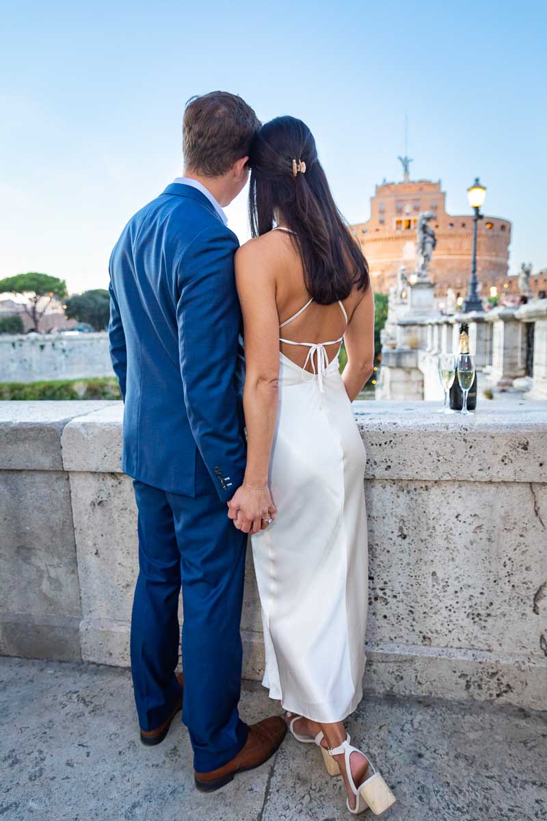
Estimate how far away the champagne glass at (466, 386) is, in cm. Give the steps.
Endpoints: (466, 354), (466, 413)
Physical size: about 21.2 cm
Size in pixels = 413 - 354 = 59 px
Focal length: about 580 px
Depth = focal length * physical size / size in pixels = 580 * 21.2 / 59 = 208.4 cm
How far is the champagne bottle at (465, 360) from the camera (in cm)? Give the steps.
Endpoints: (462, 323), (462, 409)
Physical size: about 32.1 cm
Size in pixels = 409 - 323 = 86 px
Depth = focal length * physical size / size in pixels = 580 * 32.1 / 86 = 216.5 cm
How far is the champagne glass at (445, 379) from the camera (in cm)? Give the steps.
Endpoints: (447, 353), (447, 410)
Physical size: about 21.3 cm
Size in pixels = 410 - 353 = 57 px
Depth = focal length * physical size / size in pixels = 580 * 21.3 / 57 = 216.7 cm
